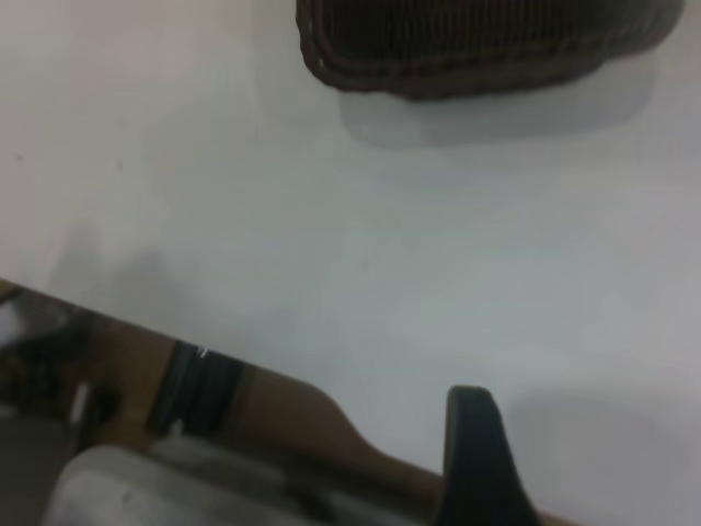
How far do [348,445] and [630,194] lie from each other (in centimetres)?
22.9

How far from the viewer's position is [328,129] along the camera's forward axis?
0.455 meters

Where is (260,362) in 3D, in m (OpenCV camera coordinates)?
(-0.055, 0.061, 0.435)

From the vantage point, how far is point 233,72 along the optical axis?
0.479m

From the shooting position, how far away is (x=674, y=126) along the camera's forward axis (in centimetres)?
40.5

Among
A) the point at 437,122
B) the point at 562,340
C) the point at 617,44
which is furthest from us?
the point at 437,122

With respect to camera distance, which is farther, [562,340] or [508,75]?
[562,340]

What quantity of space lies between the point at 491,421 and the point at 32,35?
0.536m

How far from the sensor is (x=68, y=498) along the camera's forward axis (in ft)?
1.436

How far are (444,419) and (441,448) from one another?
0.017 m

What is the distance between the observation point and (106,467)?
439 mm

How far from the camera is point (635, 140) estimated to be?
1.341 feet

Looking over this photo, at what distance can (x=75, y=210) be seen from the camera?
487 mm

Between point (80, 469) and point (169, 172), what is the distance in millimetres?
209

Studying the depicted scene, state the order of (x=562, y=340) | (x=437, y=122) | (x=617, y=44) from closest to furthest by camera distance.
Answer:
(x=617, y=44) < (x=562, y=340) < (x=437, y=122)

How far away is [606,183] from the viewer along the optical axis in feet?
1.336

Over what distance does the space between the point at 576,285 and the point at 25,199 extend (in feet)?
1.285

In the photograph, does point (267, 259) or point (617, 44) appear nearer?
point (617, 44)

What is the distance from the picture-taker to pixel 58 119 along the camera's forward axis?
50.5cm

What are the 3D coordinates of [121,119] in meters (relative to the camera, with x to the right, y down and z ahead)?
(-0.164, -0.109, 0.493)

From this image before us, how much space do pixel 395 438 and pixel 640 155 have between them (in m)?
0.227

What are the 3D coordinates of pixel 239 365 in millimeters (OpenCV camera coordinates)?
(-70, 64, 442)

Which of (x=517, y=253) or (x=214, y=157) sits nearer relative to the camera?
(x=517, y=253)
